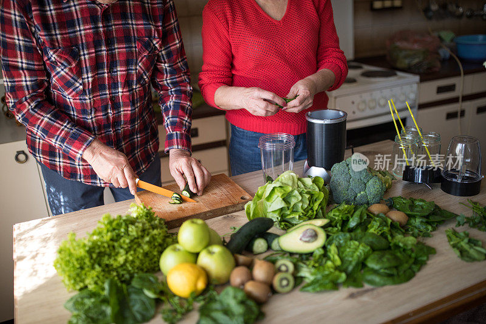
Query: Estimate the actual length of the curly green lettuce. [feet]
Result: Somewhere around 0.8 ft.
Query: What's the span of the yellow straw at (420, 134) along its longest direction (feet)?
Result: Roughly 0.6 ft at its longest.
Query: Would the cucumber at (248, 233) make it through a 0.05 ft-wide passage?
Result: No.
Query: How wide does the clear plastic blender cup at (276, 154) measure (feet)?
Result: Maybe 0.3 ft.
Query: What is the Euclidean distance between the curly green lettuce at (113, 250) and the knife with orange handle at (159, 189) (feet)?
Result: Approximately 1.1 ft.
